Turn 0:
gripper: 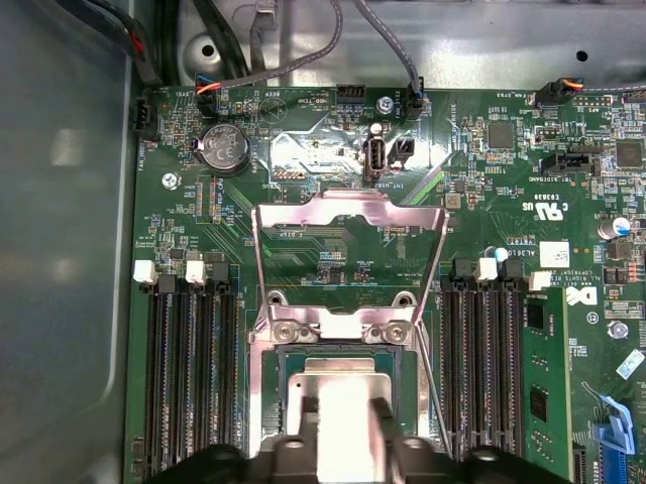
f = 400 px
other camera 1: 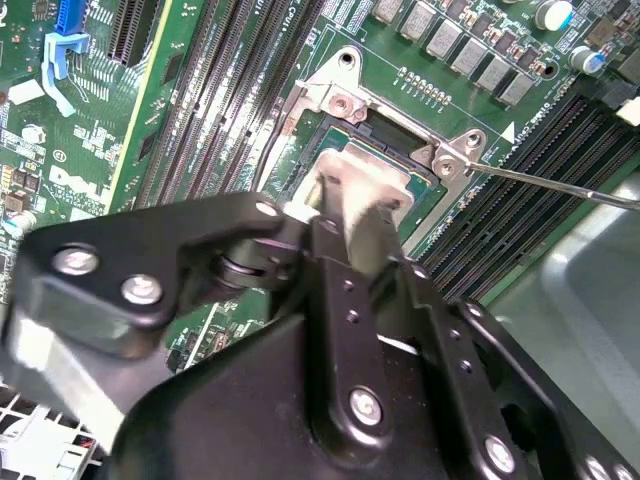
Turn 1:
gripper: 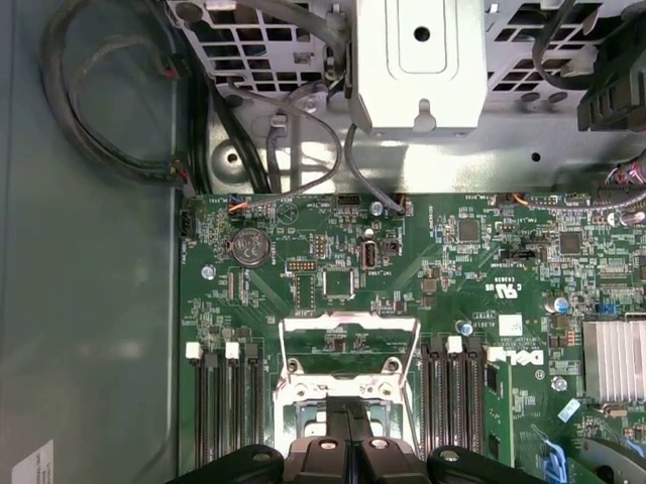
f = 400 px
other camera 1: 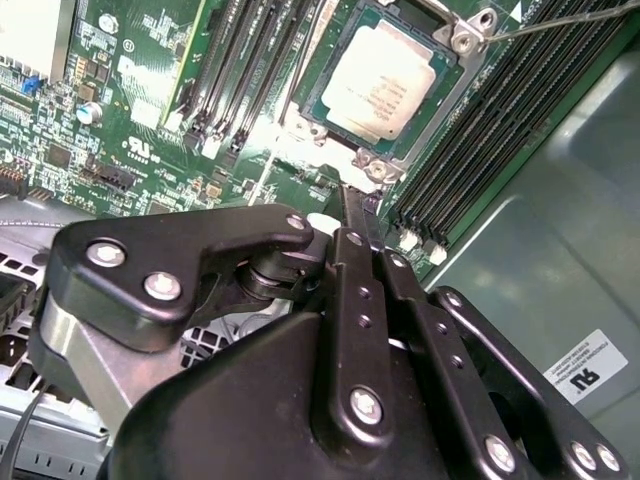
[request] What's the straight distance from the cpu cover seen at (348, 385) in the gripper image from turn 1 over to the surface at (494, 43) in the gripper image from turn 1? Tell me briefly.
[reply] About 7.2 inches apart.
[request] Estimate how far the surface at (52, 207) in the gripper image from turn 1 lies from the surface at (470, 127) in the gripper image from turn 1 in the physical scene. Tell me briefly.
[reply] Roughly 5.6 inches in a straight line.
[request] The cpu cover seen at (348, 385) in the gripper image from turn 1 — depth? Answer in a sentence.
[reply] I'd estimate 8.3 inches.
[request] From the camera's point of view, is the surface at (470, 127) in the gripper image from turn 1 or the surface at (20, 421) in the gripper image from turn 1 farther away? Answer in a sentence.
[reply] The surface at (470, 127) in the gripper image from turn 1 is further.
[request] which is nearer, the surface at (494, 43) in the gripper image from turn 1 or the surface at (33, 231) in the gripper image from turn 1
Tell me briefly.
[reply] the surface at (33, 231) in the gripper image from turn 1
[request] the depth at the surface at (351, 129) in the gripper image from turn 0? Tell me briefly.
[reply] Somewhere near 7.0 inches.
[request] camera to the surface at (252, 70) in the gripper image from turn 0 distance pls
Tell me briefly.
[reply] 7.7 inches from the camera.
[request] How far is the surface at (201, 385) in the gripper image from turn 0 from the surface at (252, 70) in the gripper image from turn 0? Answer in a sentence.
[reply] My estimate is 5.9 inches.
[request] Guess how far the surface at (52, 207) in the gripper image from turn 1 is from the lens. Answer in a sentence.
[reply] Its depth is about 4.8 inches.
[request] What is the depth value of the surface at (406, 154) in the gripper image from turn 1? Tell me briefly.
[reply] Somewhere near 9.5 inches.
